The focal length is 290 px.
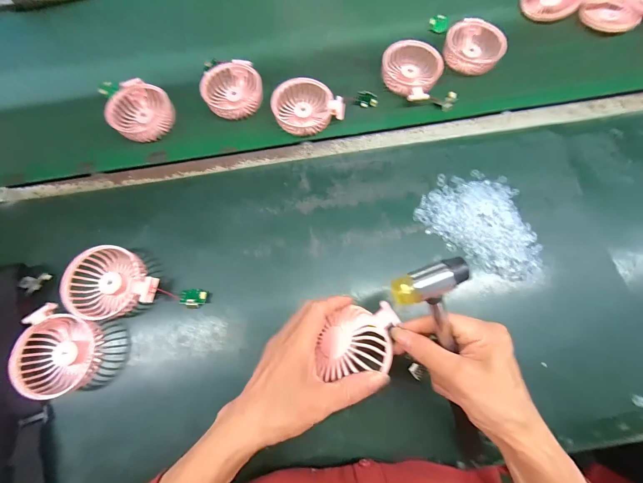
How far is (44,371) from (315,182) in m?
0.406

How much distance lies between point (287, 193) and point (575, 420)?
44.5 centimetres

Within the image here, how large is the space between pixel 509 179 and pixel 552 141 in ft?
0.303

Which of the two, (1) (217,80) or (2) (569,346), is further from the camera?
(1) (217,80)

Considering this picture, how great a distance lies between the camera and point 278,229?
390mm

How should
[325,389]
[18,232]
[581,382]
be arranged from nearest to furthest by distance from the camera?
1. [325,389]
2. [581,382]
3. [18,232]

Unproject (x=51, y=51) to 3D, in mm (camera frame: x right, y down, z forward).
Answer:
(-598, -419, 631)

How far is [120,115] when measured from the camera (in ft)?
1.439

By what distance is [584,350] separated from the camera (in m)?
0.338

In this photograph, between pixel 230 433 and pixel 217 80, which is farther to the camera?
pixel 217 80

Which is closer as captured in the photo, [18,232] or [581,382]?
[581,382]

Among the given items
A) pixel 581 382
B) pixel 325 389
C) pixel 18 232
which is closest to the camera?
pixel 325 389

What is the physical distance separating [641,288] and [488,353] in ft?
0.948

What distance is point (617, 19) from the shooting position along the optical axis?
0.470 metres

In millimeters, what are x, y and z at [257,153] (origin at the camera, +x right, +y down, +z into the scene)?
(-98, -134, 435)

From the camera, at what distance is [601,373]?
1.075ft

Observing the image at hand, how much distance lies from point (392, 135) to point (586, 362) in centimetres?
37.9

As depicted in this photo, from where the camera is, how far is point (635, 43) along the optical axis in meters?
0.526

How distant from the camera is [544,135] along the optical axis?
42.2 centimetres

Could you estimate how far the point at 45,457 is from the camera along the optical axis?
326mm

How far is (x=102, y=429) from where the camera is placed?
33.6cm

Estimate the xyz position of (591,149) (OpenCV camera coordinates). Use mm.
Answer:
(392, -133, 414)

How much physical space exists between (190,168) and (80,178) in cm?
17.0
